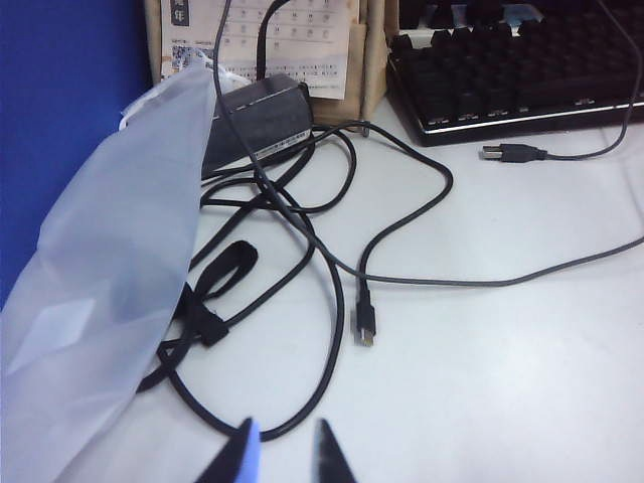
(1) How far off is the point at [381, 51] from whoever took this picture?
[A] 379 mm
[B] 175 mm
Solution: A
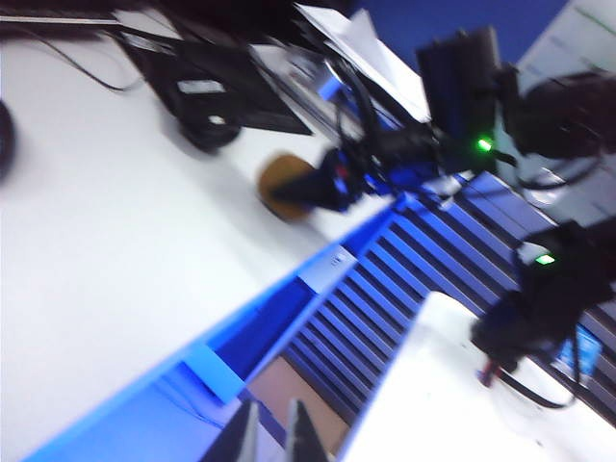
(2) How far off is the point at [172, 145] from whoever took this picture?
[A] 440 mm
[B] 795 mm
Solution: A
